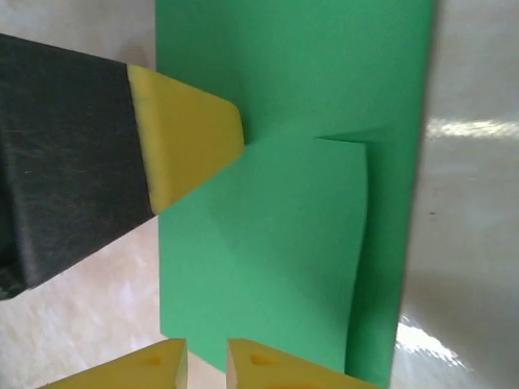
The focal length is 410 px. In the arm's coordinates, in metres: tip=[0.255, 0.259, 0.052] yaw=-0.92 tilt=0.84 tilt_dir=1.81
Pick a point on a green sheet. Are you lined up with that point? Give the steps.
Green sheet: pixel (278, 250)
Spot straight below the gripper: (303, 308)
Gap right in the image ≈ -0.009 m
Gap up in the image ≈ 0.016 m
Image right, in the arm's axes = (cos(yaw), sin(yaw)) = (cos(-0.92), sin(-0.92)) = (0.606, -0.796)
Image up, in the arm's axes = (-sin(yaw), cos(yaw)) = (0.796, 0.606)
Move = gap right × image right + gap up × image up = -0.009 × (0.606, -0.796) + 0.016 × (0.796, 0.606) = (0.007, 0.017) m
New position = tip + move = (0.255, 0.259) + (0.007, 0.017) = (0.262, 0.276) m
Length of the move = √(0.007² + 0.017²) = 0.018 m
Lined up (within 0.02 m)? 0.018 < 0.02, so yes
